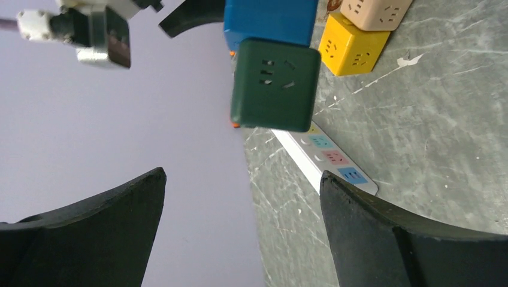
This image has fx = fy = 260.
Q1. Forward distance along the gripper's pointing direction, fingertips to the white adapter at 318,155? I need it in centimetres.
A1. 15.3 cm

Q2. To grab the white adapter at 318,155, do I steer left or right?
A2. right

